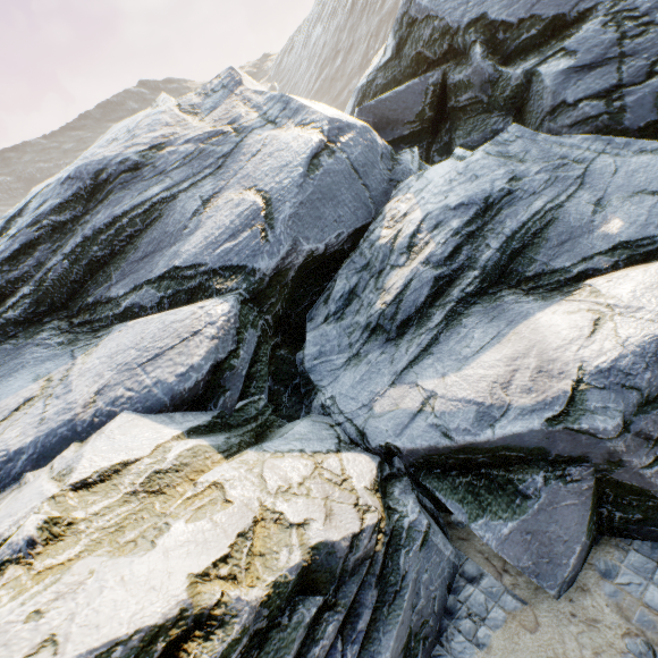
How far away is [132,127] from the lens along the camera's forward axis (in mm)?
11563

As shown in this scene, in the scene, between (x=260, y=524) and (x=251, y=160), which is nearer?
(x=260, y=524)

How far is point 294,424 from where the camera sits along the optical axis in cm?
566

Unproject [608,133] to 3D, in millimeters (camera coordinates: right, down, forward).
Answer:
(5612, -3922, 7674)

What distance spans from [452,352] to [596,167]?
3.86 metres

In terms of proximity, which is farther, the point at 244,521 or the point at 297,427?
the point at 297,427

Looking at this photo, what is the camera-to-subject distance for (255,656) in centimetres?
289

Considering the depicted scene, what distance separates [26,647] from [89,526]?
1074 mm

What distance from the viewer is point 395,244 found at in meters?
6.77

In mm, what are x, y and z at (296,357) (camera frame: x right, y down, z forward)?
(-659, 590, 7237)

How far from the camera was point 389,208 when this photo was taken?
792cm

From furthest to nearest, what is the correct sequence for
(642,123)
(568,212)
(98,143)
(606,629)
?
(98,143) → (642,123) → (568,212) → (606,629)

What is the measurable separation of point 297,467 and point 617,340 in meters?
3.82

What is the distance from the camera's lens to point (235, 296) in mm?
5891

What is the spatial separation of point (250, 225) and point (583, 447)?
6154 mm

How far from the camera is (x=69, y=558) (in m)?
2.81

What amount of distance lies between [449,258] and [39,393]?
721 centimetres

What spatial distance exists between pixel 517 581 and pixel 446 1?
13.6m

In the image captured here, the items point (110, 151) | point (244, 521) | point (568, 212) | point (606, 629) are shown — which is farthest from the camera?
point (110, 151)

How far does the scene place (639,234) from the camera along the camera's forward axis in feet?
16.1

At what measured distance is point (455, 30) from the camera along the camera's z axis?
10.2m

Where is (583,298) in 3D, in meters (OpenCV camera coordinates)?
(3.22, -0.37, 4.74)

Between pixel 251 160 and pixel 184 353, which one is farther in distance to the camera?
pixel 251 160
